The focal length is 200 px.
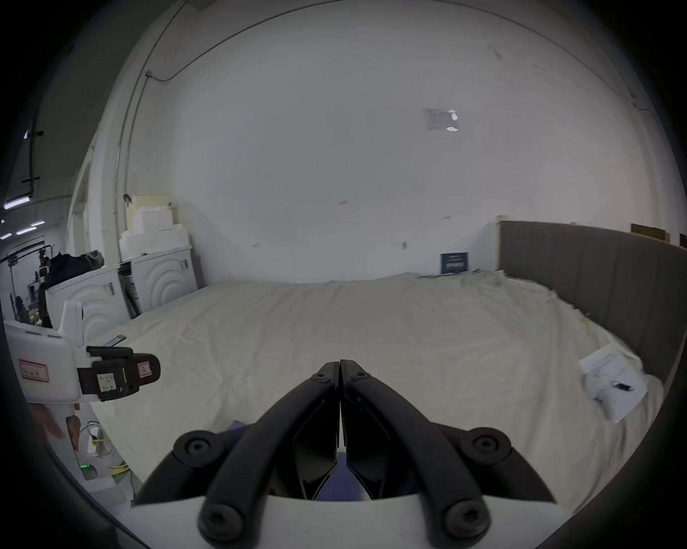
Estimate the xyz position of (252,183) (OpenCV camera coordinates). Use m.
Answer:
(-0.632, -0.629, 1.218)

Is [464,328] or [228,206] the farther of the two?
[228,206]

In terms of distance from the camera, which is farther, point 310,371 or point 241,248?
point 241,248

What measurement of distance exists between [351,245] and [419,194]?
1.658ft

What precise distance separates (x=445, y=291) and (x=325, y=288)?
586 millimetres

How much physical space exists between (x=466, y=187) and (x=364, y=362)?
3.756 ft

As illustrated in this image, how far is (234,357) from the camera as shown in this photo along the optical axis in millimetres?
479

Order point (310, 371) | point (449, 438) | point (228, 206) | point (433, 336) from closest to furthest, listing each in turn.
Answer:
point (449, 438) → point (310, 371) → point (433, 336) → point (228, 206)

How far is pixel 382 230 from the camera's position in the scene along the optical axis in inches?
45.53

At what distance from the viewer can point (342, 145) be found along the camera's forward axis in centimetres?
106.7

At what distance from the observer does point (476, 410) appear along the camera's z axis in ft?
0.835

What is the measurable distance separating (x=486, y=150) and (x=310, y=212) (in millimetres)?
1201

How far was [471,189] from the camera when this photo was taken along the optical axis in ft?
3.268

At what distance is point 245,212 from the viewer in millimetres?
1280

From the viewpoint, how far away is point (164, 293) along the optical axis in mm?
1036

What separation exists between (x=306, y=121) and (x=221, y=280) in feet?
4.382

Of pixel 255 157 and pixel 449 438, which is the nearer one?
pixel 449 438

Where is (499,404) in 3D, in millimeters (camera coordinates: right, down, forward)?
(281, 235, 245)

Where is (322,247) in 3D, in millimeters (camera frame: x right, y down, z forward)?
(-130, -168, 1244)

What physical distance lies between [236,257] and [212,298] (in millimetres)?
478

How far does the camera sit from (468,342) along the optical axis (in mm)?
439

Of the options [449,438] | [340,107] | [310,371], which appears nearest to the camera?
[449,438]

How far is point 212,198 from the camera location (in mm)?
1297
